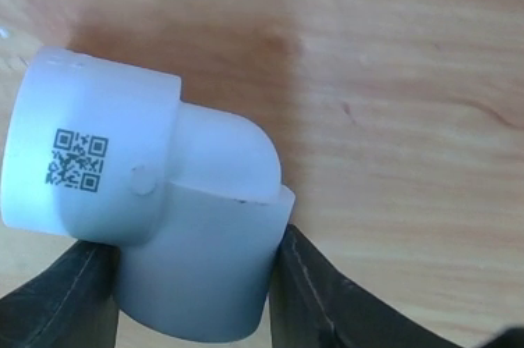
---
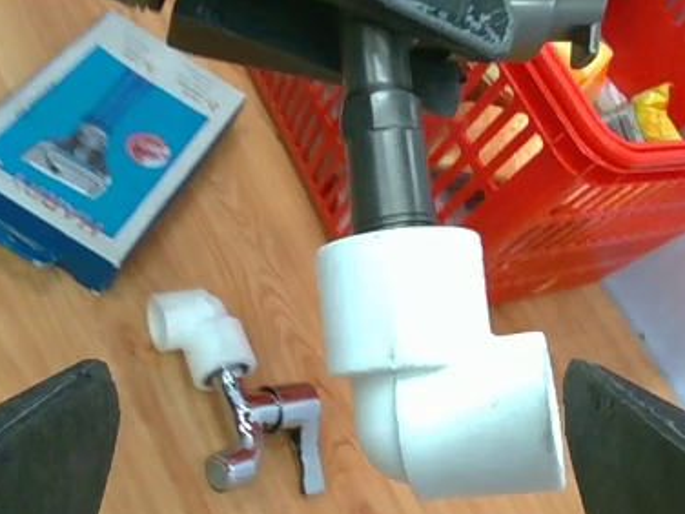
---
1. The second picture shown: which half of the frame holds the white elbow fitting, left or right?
right
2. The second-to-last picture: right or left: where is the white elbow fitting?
left
